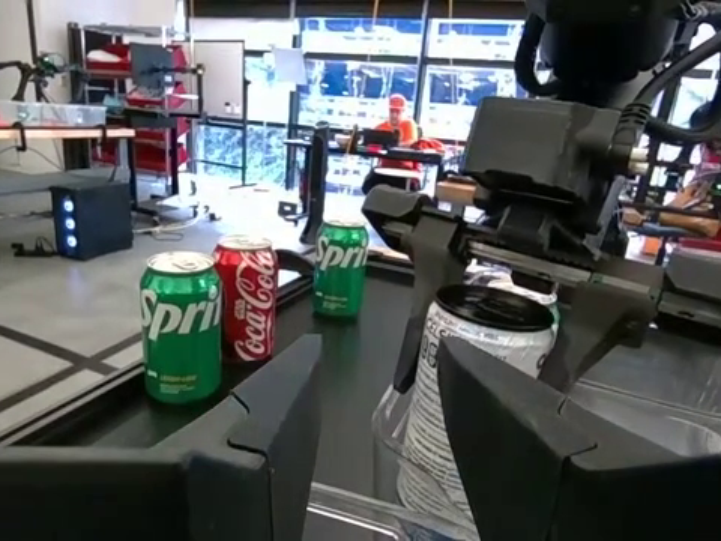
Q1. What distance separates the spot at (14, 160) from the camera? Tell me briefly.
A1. From the lens, the spot at (14, 160) is about 390.4 centimeters away.

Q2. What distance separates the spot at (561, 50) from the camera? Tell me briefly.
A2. From the lens, the spot at (561, 50) is about 21.1 centimeters away.

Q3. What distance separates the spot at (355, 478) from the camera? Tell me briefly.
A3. From the lens, the spot at (355, 478) is about 37.2 centimeters away.

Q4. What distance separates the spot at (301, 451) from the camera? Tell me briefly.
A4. From the lens, the spot at (301, 451) is about 7.7 centimeters away.

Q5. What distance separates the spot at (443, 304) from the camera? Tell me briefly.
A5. From the lens, the spot at (443, 304) is about 22.3 centimeters away.

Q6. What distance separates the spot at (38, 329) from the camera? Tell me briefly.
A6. From the lens, the spot at (38, 329) is about 263.8 centimeters away.

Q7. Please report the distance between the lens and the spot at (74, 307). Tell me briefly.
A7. The depth of the spot at (74, 307) is 300.3 centimeters.

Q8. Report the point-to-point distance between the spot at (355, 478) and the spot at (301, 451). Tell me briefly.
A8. The estimated distance from the spot at (301, 451) to the spot at (355, 478) is 32.3 centimeters.

